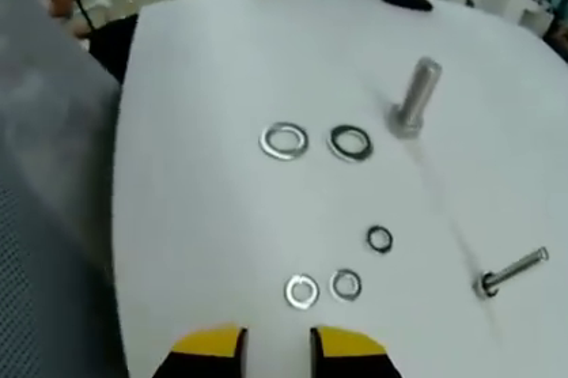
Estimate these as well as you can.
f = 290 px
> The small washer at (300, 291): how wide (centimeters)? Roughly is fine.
2 centimeters
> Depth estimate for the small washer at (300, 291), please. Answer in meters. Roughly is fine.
0.15 meters
